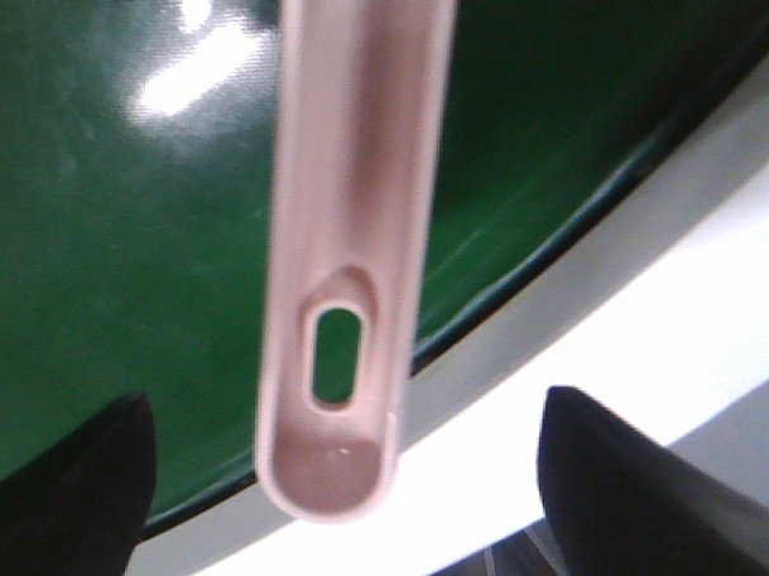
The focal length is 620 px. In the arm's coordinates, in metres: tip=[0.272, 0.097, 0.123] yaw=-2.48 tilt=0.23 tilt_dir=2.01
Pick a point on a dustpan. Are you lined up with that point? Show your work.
Dustpan: at (346, 191)
Spot straight below the gripper: (352, 361)
Error right in the image ≈ -0.003 m
Error up in the image ≈ 0.035 m
Image right, in the arm's axes = (cos(yaw), sin(yaw)) = (cos(-2.48), sin(-2.48)) = (-0.789, -0.614)
Image up, in the arm's axes = (-sin(yaw), cos(yaw)) = (0.614, -0.789)
Move = error right × image right + error up × image up = -0.003 × (-0.789, -0.614) + 0.035 × (0.614, -0.789) = (0.024, -0.026) m
Goal = tip + move = (0.272, 0.097) + (0.024, -0.026) = (0.296, 0.071) m
Length of the move = √(0.024² + (-0.026)²) = 0.035 m
Lined up (within 0.02 m)? 0.035 ≥ 0.02, so no
